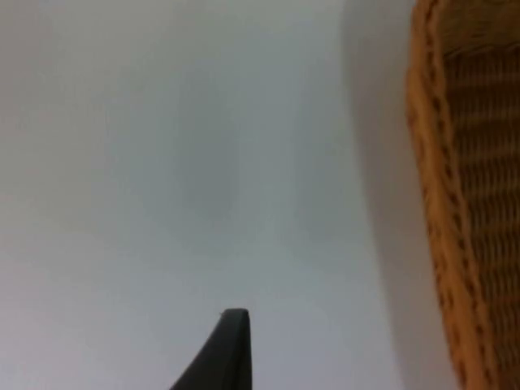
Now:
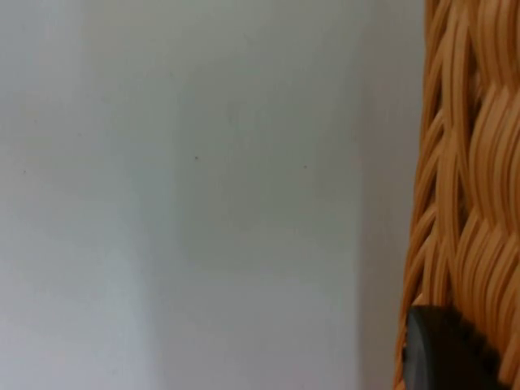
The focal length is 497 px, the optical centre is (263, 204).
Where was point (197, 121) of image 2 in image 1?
[299, 242]
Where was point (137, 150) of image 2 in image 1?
[265, 261]
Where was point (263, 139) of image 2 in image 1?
[339, 252]
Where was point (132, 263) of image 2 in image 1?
[260, 329]
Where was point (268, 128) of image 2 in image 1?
[342, 245]
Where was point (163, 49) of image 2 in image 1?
[280, 203]
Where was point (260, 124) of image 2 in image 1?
[337, 243]
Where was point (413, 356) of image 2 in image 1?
on the gripper
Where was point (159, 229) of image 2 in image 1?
[277, 308]
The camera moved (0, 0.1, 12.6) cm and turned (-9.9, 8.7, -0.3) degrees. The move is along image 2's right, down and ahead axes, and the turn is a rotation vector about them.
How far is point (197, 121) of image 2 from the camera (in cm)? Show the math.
In image 1: (299, 242)
Lens distortion: small
Without the rotation = (299, 242) rotated by (9.9, -8.7, 0.3) degrees = (223, 156)
Disparity in y = 156 - 121 = 35 px
Pixels from centre = 156 - 204 = -48 px
Depth = (focal length × move down - pixels from centre × move ahead) / disparity = (497 × 0.1 - (-48) × 12.6) / 35 = (49.7 - (-604.8)) / 35 = 654.5 / 35 = 18.7 cm
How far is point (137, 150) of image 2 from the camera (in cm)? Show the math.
In image 1: (265, 261)
Lens distortion: small
Without the rotation = (265, 261) rotated by (9.9, -8.7, 0.3) degrees = (189, 175)
Disparity in x = 189 - 137 = 52 px
Pixels from centre = 189 - 263 = -74 px
Depth = (focal length × move right - pixels from centre × move ahead) / disparity = (497 × 0 - (-74) × 12.6) / 52 = (0 - (-932.4)) / 52 = 932.4 / 52 = 17.9 cm
